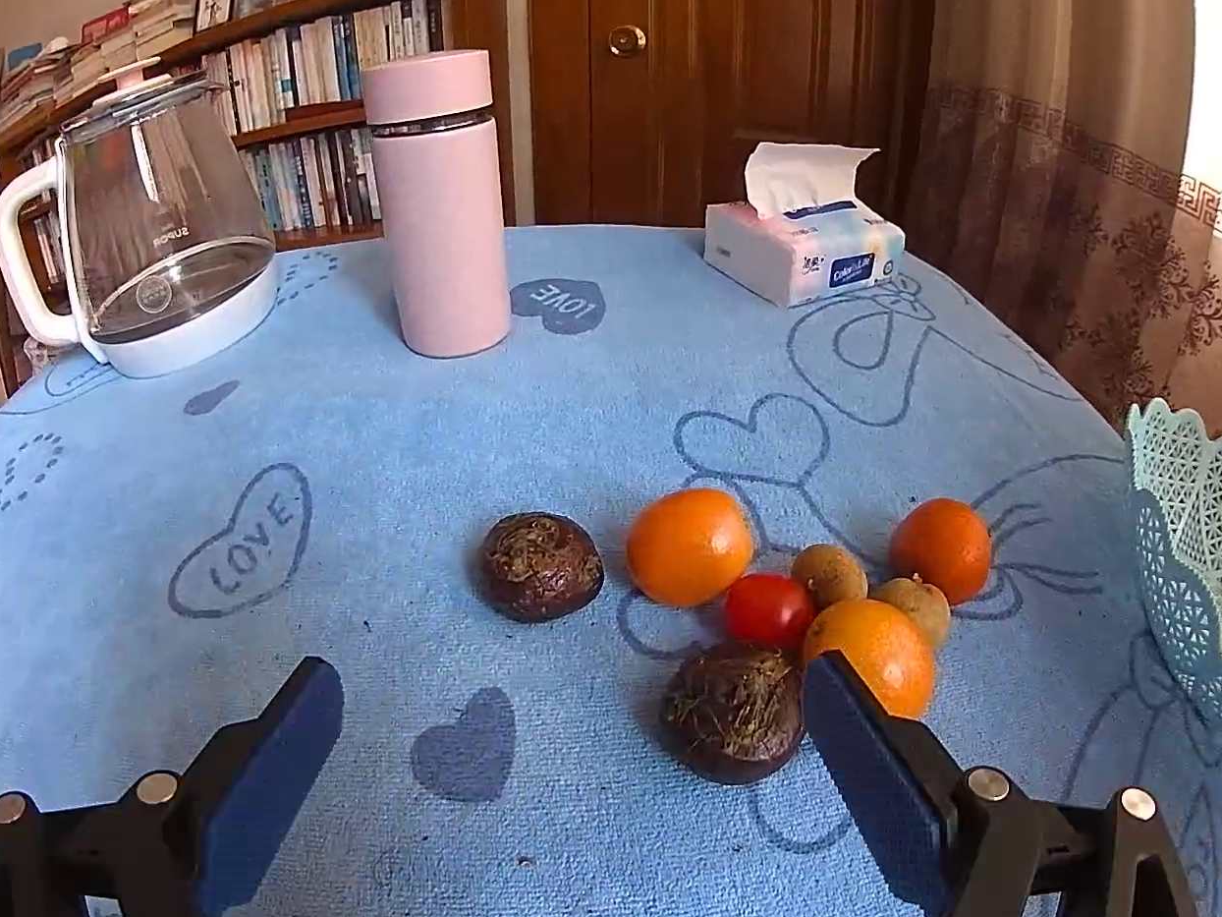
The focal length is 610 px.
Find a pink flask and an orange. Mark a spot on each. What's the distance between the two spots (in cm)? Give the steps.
Pink flask: at (427, 105), depth ~ 22.9 cm
Orange: at (689, 544), depth ~ 18.0 cm
Difference across the image ~ 21.6 cm
Depth difference = 22.9 - 18.0 = 4.9 cm
Total distance = sqrt(difference across the image**2 + depth difference**2) = sqrt(21.6**2 + 4.9**2) = 22.1 cm
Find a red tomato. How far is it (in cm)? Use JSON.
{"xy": [771, 611], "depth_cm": 17.1}
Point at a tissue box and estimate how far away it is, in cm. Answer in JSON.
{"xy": [836, 248], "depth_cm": 34.8}
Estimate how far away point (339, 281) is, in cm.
39.9
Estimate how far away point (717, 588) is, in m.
0.183
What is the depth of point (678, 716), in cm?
15.2
